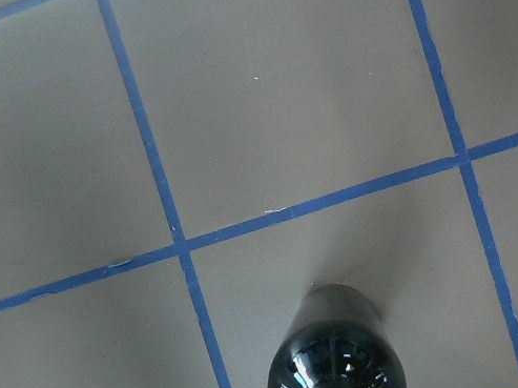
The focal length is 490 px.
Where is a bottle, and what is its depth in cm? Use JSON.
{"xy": [336, 381], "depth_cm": 23.2}
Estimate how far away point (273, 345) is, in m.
0.406
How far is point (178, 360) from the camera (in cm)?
41.3
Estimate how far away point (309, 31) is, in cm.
39.3
